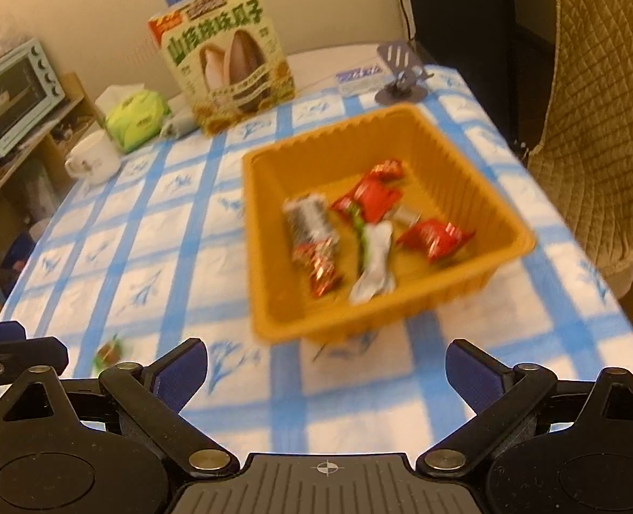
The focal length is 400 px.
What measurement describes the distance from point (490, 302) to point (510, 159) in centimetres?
22.0

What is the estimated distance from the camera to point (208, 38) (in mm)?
581

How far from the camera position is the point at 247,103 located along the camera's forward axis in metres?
0.69

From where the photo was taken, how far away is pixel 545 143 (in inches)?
35.18

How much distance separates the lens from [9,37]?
101.3cm

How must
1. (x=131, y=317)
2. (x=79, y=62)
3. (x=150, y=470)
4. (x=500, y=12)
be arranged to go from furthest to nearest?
1. (x=79, y=62)
2. (x=500, y=12)
3. (x=131, y=317)
4. (x=150, y=470)

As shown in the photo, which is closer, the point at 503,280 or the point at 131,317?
the point at 503,280

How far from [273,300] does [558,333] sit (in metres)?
0.23

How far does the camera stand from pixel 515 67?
0.95m

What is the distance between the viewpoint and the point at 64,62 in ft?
4.00

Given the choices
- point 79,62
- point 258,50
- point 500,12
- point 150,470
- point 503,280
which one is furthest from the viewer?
point 79,62

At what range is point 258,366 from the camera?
340 millimetres

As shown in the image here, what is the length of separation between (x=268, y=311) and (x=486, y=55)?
3.320ft

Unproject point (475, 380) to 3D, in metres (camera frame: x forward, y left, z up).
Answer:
(0.104, -0.045, -0.035)

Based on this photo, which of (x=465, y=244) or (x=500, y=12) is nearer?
(x=465, y=244)

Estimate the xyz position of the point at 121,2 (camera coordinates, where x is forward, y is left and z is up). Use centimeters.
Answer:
(108.9, 69.7, 89.1)

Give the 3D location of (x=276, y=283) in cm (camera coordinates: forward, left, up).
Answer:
(33.8, 3.4, -2.2)

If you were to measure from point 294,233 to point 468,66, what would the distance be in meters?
0.87

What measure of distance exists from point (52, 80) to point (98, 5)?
351 millimetres

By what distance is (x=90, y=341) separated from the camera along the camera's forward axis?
0.41 m

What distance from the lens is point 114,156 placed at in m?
0.71

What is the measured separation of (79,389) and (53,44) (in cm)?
167.9
